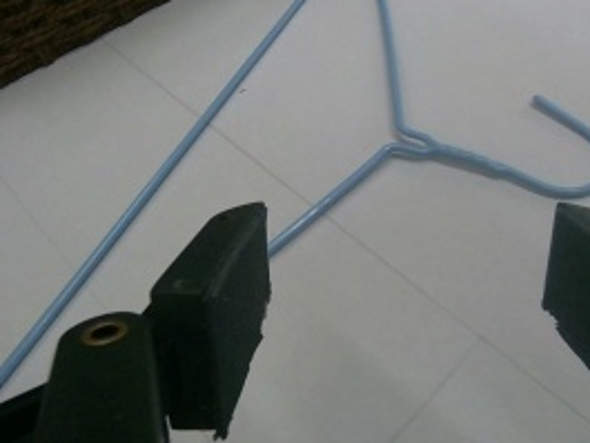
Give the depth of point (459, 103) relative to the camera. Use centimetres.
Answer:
roughly 24.1 centimetres
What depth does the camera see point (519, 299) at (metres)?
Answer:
roughly 0.178 metres
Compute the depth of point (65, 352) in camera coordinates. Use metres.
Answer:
roughly 0.066 metres
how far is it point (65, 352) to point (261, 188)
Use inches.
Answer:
roughly 6.6 inches
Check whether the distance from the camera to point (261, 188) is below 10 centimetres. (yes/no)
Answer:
no
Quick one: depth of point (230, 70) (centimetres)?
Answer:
roughly 28.3 centimetres
